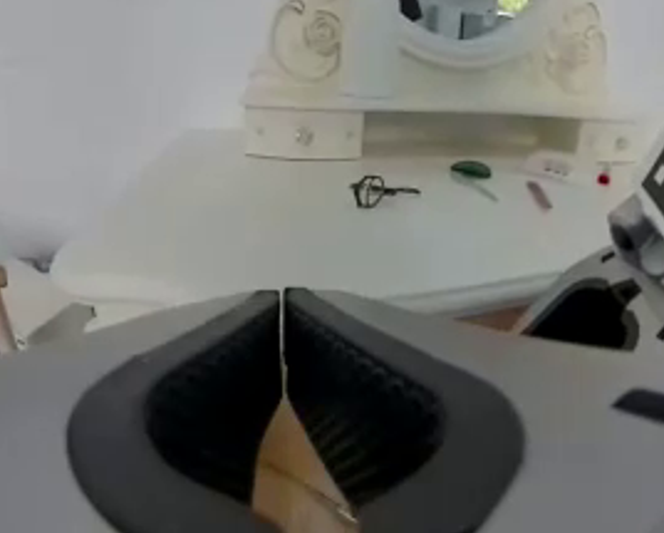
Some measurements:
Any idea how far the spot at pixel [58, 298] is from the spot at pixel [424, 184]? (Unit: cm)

roughly 62.6 centimetres

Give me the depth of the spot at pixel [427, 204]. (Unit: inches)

roughly 16.7 inches

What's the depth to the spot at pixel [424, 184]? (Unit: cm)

roughly 47.7 centimetres

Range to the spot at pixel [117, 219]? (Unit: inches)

roughly 13.2 inches

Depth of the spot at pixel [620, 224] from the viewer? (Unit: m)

roughly 0.185 metres

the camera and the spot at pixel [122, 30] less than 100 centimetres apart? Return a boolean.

true

